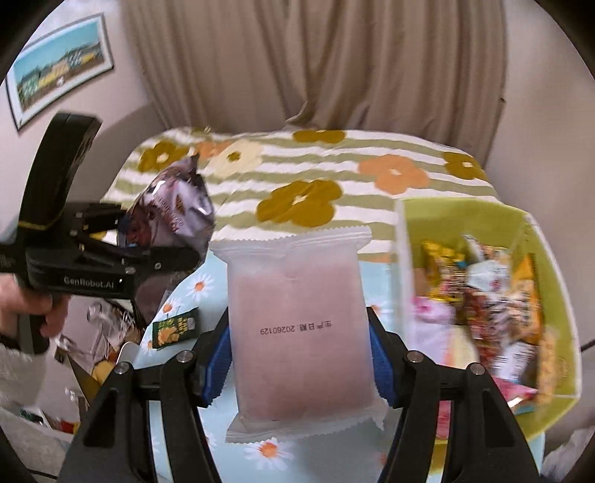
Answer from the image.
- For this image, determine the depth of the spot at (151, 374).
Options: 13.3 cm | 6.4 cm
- 6.4 cm
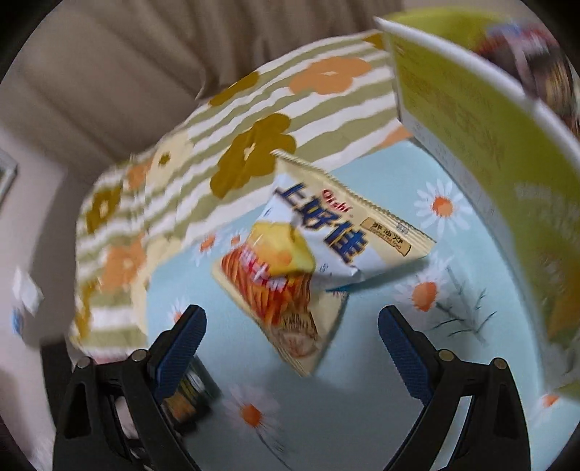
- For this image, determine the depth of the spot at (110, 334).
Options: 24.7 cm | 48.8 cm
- 48.8 cm
